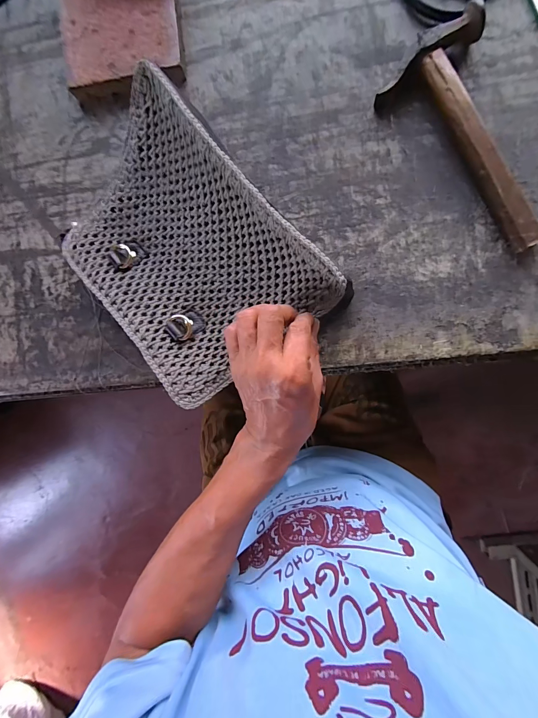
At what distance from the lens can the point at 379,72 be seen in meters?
0.348

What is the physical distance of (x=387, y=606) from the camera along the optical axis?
0.773 feet

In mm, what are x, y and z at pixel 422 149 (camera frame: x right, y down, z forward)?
(167, -228, 346)

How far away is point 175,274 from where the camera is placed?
33.3 cm

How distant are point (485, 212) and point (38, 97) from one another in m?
0.552

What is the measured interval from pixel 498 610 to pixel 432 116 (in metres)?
0.470

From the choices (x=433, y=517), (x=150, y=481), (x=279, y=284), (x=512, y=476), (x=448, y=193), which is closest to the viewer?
(x=279, y=284)

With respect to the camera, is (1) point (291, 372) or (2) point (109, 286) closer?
(1) point (291, 372)

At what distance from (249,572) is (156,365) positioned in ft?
0.741

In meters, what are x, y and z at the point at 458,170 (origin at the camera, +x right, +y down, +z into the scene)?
(0.203, -0.202, 0.341)

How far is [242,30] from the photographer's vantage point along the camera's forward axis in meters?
0.367

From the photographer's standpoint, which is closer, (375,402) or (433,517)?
(433,517)

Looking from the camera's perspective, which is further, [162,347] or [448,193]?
[448,193]

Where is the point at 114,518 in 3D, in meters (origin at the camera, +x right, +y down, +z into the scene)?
(-0.661, 0.682, 1.362)

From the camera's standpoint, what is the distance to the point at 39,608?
1429mm

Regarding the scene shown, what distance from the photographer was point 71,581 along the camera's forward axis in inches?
55.44

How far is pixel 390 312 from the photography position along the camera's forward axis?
0.350 meters

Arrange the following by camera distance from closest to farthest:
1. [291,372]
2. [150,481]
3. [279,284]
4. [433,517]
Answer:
[291,372] → [279,284] → [433,517] → [150,481]

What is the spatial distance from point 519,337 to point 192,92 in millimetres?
461

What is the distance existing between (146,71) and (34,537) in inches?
71.49

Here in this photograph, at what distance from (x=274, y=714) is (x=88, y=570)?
63.46 inches

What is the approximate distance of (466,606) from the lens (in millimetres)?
255

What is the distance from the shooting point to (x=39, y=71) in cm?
40.1
